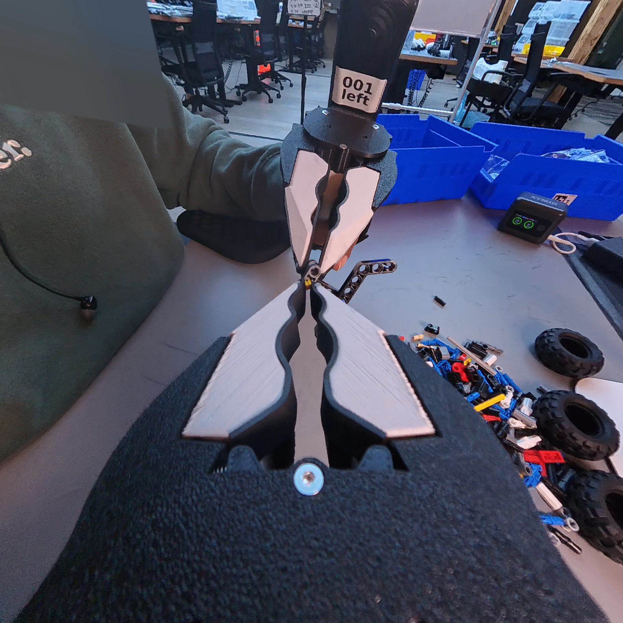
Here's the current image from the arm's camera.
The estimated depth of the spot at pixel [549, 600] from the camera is 3.8 cm.
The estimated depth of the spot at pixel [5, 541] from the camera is 16.5 cm.
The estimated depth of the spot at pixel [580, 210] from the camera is 51.7 cm.
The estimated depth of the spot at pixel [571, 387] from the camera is 26.9 cm.
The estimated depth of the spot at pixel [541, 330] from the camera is 31.8 cm.
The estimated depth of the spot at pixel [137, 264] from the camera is 28.0 cm.
